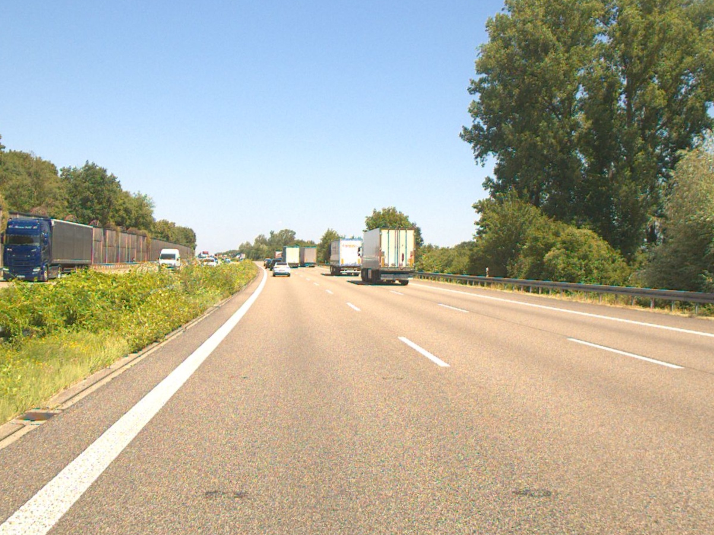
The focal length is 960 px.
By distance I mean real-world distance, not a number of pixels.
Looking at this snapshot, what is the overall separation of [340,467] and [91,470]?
6.20 feet

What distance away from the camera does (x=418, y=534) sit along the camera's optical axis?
5503 millimetres

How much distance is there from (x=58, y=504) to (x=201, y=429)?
2.81 meters

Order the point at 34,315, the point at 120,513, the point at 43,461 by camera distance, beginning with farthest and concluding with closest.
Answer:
the point at 34,315, the point at 43,461, the point at 120,513

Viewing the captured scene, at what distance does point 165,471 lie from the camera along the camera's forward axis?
23.4 feet

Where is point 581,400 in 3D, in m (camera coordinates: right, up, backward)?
(2.62, -1.48, -11.30)

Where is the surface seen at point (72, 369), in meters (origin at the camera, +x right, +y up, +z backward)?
(-3.64, -1.24, -12.14)

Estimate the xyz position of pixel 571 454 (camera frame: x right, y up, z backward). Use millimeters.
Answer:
(1796, -1491, -8099)

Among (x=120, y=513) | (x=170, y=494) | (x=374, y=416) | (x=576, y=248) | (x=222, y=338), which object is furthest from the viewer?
(x=576, y=248)

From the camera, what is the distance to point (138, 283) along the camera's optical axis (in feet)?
78.7

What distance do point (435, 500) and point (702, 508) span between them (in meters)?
1.72

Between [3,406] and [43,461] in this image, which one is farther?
[3,406]

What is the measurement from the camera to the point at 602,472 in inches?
292

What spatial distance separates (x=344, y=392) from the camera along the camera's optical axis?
38.2 feet

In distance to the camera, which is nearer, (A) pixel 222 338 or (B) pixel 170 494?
(B) pixel 170 494

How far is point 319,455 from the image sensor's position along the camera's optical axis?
26.0 ft

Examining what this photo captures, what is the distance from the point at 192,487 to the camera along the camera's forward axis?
6687 millimetres

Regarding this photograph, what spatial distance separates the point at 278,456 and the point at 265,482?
100cm

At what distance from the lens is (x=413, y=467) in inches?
296

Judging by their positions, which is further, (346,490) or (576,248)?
(576,248)

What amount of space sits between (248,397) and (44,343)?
3564 millimetres

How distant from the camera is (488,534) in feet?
18.4

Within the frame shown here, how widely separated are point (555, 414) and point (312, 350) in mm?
7937
